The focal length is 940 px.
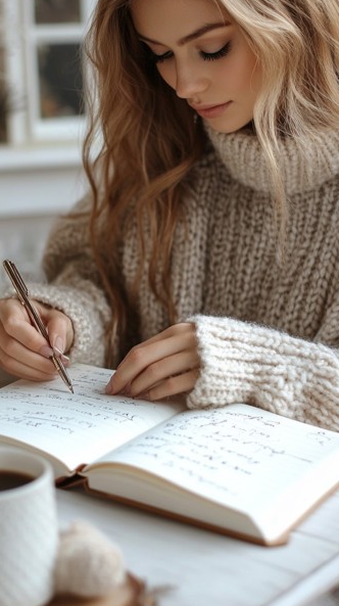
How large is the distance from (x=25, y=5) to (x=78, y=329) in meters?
1.74

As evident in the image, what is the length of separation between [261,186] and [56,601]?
768 millimetres

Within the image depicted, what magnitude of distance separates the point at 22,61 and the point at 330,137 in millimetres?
1744

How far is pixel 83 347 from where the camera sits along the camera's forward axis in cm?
122

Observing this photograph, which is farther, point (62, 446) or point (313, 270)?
point (313, 270)

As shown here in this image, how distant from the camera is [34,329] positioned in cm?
111

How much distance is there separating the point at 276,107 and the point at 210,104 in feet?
0.28

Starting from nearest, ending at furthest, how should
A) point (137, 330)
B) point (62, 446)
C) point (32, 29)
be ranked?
point (62, 446) < point (137, 330) < point (32, 29)

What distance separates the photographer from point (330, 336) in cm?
115

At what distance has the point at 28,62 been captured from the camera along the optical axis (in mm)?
2743

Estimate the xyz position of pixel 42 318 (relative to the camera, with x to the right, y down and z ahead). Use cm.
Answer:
(-16, 2, 121)

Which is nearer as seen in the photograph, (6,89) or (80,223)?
(80,223)

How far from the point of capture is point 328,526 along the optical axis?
78 cm

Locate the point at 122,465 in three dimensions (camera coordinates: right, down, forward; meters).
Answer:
(-0.04, 0.14, 0.82)

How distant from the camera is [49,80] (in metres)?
2.81

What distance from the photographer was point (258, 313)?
1.31m

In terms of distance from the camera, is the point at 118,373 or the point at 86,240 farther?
the point at 86,240

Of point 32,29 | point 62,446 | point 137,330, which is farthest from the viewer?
point 32,29

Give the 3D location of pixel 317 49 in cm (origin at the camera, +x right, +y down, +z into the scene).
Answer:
(19, -32, 120)

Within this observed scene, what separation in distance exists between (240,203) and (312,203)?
129 millimetres

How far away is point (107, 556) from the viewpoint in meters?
0.65

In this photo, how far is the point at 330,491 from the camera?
84cm

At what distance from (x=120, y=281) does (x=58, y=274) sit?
135mm
